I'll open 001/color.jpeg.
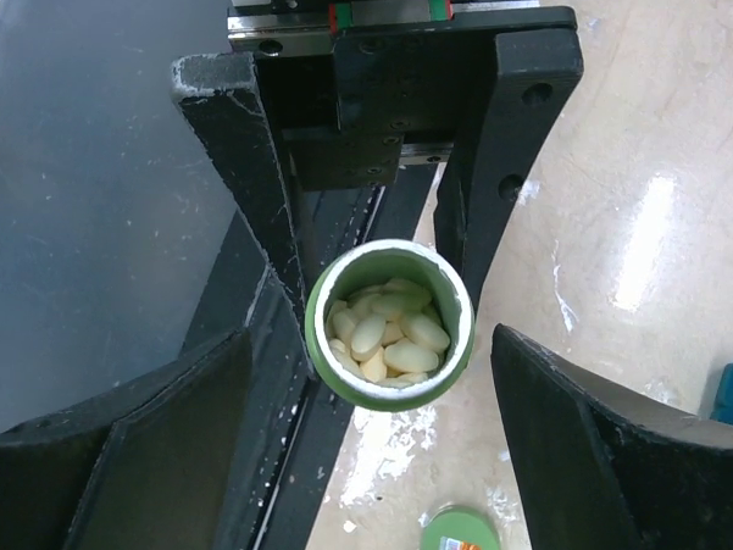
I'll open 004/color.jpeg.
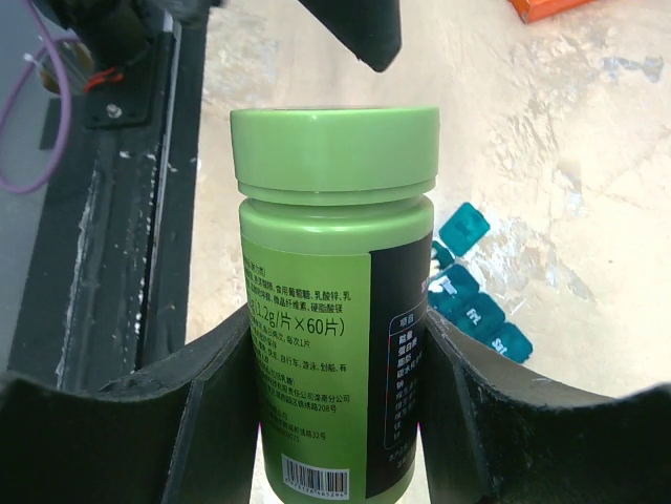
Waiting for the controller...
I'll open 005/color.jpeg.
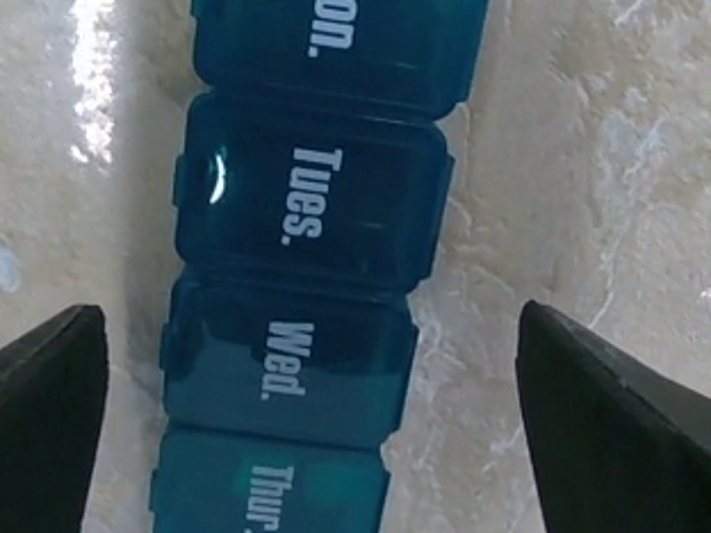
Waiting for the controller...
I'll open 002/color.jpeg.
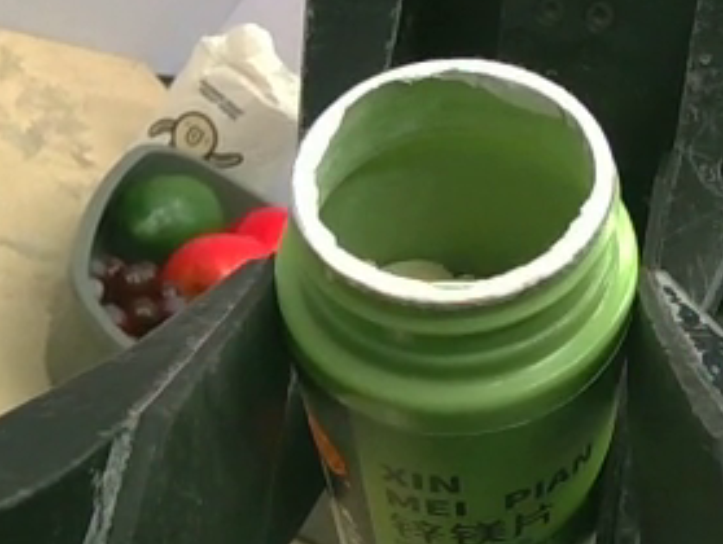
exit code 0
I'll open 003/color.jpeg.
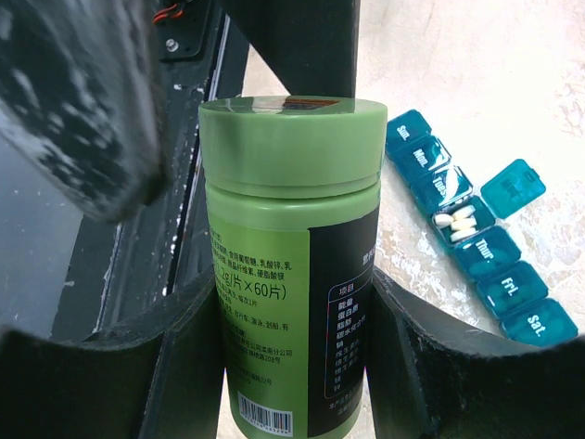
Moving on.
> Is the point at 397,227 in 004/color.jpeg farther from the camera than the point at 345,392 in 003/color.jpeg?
No
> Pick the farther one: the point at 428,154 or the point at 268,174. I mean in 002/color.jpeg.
point at 268,174
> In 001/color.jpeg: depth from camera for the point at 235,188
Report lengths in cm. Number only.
14.0
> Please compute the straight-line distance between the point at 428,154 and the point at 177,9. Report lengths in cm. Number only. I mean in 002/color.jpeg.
86.3
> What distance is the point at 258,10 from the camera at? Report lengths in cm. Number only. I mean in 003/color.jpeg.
11.6
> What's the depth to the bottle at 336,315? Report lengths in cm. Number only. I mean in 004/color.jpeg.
9.0
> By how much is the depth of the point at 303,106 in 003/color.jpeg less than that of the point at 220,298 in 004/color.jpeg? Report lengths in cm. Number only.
26.9
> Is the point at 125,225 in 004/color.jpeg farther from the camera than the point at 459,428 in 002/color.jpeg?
Yes
